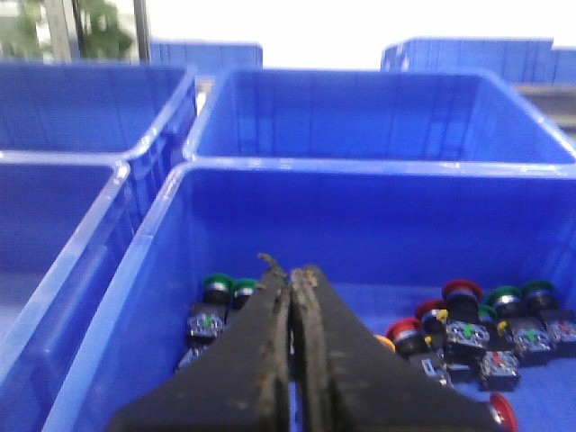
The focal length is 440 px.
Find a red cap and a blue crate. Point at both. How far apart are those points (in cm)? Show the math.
Red cap: at (459, 283), depth ≈ 44.6 cm
Blue crate: at (47, 238), depth ≈ 47.7 cm
Difference across the image ≈ 43.2 cm
Depth difference = 47.7 - 44.6 = 3.1 cm
Distance = sqrt(difference across the image^2 + depth difference^2) = sqrt(43.2^2 + 3.1^2) = 43.3 cm
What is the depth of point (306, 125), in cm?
75.4
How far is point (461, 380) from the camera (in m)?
0.417
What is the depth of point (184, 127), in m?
0.601
